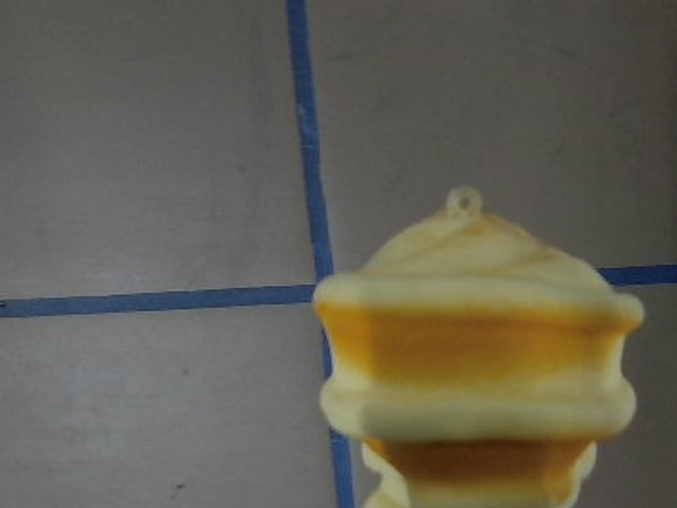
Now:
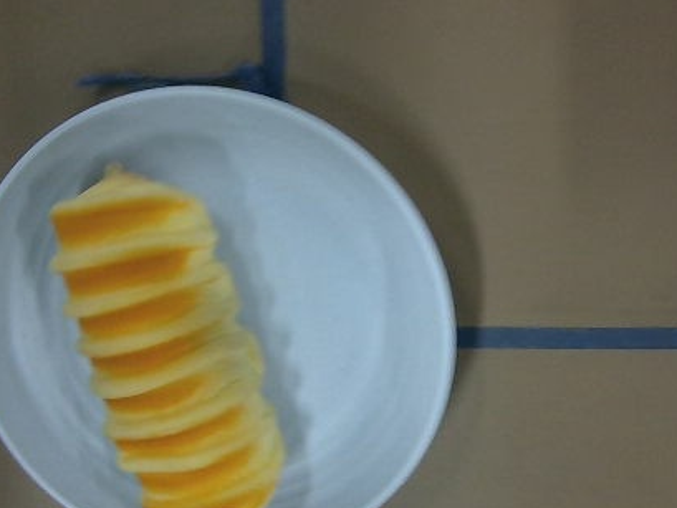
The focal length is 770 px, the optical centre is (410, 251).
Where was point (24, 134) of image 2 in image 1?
out of view
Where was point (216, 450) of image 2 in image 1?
out of view
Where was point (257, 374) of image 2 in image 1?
out of view
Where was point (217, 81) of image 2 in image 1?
out of view
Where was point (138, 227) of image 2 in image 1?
out of view
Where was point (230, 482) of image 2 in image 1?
out of view
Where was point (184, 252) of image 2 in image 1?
out of view
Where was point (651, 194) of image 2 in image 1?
[139, 186]
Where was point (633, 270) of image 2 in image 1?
[137, 247]
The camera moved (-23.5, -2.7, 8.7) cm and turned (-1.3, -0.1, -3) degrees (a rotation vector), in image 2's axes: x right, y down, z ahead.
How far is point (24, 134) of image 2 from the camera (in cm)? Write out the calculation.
In image 1: out of view, so can't triangulate
Depth by eye: about 32.0 cm
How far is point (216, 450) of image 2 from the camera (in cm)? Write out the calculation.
In image 1: out of view, so can't triangulate
Depth by eye: about 30.4 cm
